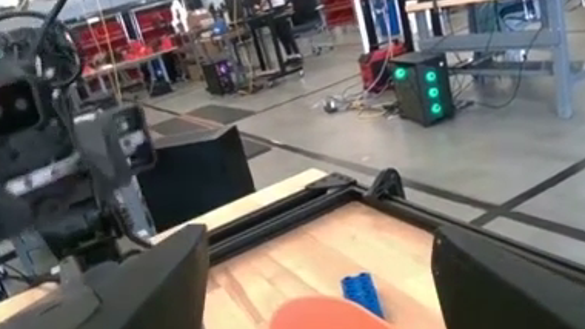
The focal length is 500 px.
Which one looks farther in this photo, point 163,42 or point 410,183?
point 163,42

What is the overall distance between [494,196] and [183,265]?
8.556 feet

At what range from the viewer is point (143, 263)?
0.08 meters

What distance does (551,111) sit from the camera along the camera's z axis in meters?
3.35

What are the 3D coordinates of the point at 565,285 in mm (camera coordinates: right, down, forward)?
(42, 18, 76)

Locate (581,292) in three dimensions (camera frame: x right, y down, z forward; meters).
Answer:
(0.043, 0.019, 0.074)

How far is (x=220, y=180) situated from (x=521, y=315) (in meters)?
2.57

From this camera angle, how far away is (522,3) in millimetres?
3275

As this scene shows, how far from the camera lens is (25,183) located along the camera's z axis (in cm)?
37.0

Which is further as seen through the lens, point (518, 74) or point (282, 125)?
point (282, 125)

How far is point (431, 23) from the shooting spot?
13.253ft

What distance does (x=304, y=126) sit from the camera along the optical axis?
4.56 metres

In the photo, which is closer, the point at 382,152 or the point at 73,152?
the point at 73,152

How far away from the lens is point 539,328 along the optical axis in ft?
0.23

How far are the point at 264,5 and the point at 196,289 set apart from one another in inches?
235.21

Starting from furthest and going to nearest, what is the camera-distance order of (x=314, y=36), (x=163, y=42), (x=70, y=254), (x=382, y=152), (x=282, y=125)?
(x=314, y=36) → (x=163, y=42) → (x=282, y=125) → (x=382, y=152) → (x=70, y=254)

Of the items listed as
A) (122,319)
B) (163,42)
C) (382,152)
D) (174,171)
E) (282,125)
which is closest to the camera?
(122,319)

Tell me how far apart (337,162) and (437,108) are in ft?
2.99

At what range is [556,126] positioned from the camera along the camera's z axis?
3.08 metres

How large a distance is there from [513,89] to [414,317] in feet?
12.60

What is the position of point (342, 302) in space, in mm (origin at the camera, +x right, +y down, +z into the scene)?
(32, 88, 316)

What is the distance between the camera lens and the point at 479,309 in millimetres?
85

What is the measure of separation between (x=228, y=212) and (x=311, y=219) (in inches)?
6.06
